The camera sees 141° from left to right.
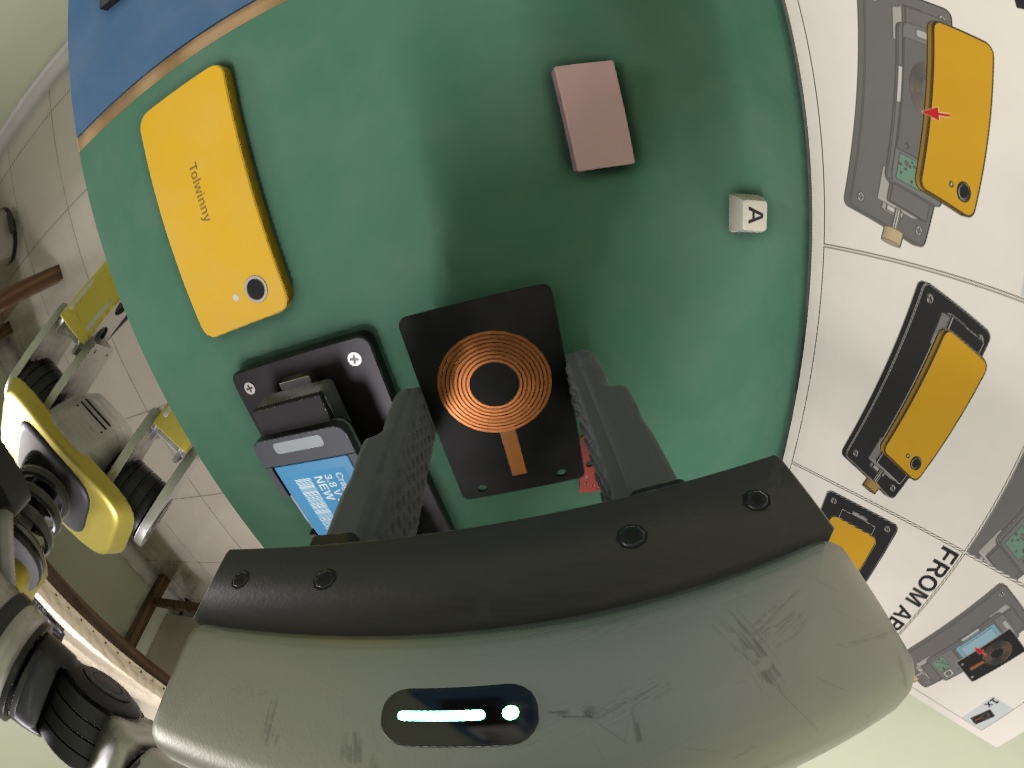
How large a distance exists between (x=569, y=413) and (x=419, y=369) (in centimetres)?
5.8

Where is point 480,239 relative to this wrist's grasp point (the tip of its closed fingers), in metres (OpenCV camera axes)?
(-0.008, -0.063, 0.012)

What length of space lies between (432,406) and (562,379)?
0.049 metres

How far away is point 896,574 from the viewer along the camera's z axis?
0.518 ft

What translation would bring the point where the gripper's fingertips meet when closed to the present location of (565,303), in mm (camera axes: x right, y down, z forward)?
(29, -39, 27)

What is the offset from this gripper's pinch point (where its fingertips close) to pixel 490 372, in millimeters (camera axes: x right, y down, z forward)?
(-2, -7, -6)

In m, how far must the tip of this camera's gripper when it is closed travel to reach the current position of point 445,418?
0.022

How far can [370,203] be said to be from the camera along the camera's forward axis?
0.155 metres

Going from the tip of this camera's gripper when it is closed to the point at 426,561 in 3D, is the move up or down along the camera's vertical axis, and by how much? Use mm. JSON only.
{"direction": "down", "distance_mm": 25}

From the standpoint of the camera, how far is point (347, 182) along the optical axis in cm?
15.0

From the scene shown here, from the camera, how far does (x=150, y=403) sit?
1.090m

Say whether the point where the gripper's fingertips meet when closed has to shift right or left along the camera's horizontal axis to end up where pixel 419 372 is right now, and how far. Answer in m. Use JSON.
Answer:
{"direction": "left", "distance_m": 0.028}

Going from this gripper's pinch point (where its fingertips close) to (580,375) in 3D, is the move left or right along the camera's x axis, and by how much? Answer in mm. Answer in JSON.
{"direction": "right", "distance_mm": 27}

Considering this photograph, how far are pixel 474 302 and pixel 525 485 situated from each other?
0.266 ft

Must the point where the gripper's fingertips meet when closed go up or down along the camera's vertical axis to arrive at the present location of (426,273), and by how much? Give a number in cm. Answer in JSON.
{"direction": "up", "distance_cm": 5.0}

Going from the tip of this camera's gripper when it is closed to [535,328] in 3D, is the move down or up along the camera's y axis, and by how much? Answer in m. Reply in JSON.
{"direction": "up", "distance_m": 0.022}

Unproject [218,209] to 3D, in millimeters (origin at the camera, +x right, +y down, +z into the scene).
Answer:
(-131, -78, 142)

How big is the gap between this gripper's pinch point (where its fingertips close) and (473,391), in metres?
0.009

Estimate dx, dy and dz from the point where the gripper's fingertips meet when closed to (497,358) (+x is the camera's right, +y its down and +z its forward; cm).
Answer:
(0.0, -1.2, -0.8)

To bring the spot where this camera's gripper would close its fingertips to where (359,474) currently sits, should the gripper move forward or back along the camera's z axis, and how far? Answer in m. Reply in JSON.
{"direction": "back", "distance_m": 0.045}
